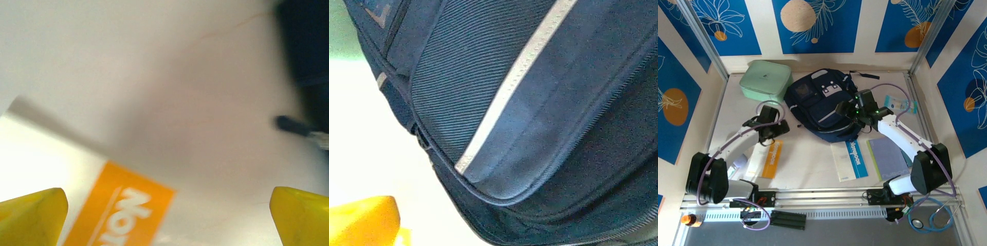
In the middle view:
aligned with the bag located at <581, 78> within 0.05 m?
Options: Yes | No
Yes
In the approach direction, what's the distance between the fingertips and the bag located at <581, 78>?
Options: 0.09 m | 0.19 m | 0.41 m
0.09 m
